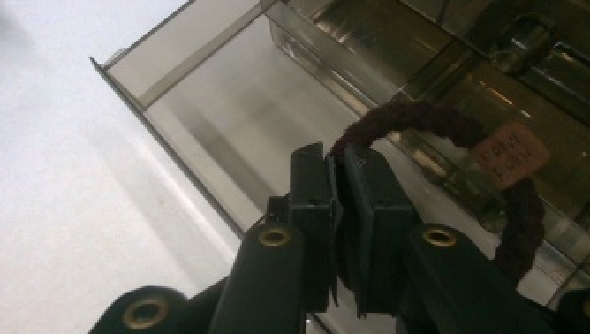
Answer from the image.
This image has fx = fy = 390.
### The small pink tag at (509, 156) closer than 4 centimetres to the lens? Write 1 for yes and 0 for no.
0

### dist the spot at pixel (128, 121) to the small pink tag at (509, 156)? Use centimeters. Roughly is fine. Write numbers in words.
Sixteen centimetres

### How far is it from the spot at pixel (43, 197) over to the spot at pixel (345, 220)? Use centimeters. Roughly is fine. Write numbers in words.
Fifteen centimetres

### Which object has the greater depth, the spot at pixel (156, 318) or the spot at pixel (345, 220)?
The spot at pixel (345, 220)

